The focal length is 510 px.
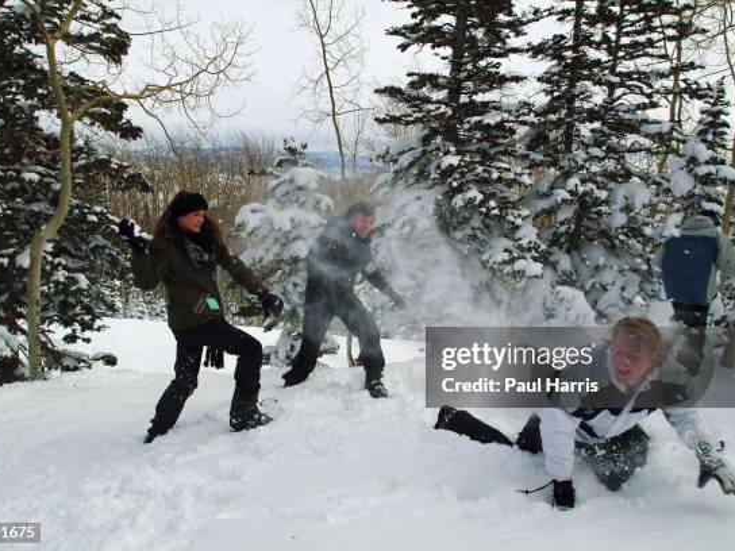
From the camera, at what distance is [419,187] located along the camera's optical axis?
9.97 metres

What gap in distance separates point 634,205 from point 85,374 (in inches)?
418

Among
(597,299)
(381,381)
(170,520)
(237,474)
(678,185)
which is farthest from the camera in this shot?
(597,299)

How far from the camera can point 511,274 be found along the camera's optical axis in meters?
9.21

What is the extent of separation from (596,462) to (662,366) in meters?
0.78

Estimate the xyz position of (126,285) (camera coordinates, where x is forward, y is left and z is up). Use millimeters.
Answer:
(36267, 17420, -730)

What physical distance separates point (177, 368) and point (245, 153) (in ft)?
130

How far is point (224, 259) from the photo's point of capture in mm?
4500

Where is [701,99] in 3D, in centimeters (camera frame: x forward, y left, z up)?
(940, -602, 318)

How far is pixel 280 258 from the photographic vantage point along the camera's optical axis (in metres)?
9.21

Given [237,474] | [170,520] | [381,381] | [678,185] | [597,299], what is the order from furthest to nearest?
[597,299]
[678,185]
[381,381]
[237,474]
[170,520]

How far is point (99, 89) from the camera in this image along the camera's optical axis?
9.10m

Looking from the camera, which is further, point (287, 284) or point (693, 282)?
point (287, 284)

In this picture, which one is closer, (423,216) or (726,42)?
(423,216)

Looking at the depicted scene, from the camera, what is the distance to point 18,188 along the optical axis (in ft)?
31.4

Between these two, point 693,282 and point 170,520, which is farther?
point 693,282

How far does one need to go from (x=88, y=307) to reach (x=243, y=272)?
786 cm

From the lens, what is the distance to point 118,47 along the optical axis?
9.10m

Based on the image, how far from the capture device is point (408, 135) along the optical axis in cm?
1016

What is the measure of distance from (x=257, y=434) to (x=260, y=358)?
2.07 ft

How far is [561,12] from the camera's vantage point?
10.2m

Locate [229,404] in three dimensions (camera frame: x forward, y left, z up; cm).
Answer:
(523, 144, -133)

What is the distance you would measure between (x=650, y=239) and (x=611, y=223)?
43.7 inches
